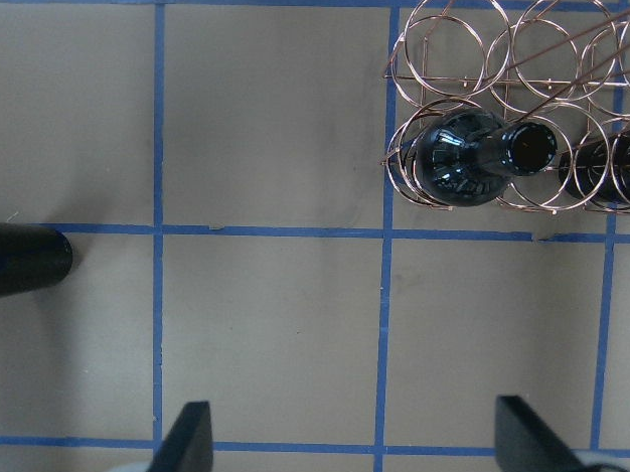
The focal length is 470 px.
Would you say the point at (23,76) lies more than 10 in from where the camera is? Yep
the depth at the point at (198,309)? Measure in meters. Approx. 0.506 m
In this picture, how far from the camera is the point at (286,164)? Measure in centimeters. Approx. 49.2 cm
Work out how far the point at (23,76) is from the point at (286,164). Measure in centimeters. Approx. 29.1 cm
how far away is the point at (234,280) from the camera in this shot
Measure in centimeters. Approx. 50.3 cm
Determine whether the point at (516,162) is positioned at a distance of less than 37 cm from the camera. Yep
